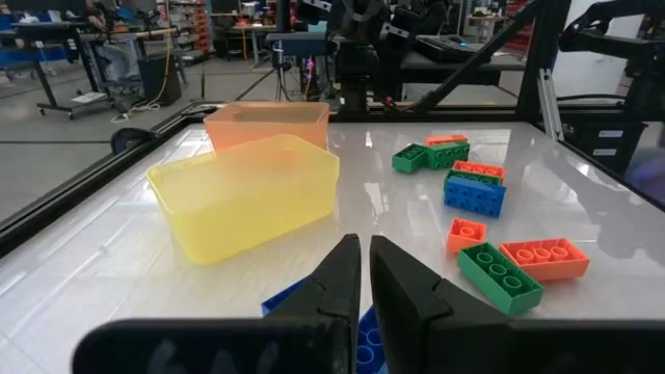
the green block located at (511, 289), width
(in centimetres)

Something like 3.4 cm.

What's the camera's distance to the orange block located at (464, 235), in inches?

13.1 in from the camera.

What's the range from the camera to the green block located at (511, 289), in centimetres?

Somewhere near 25.8 cm.

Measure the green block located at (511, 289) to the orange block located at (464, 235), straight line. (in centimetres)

Roughly 8.1 cm.

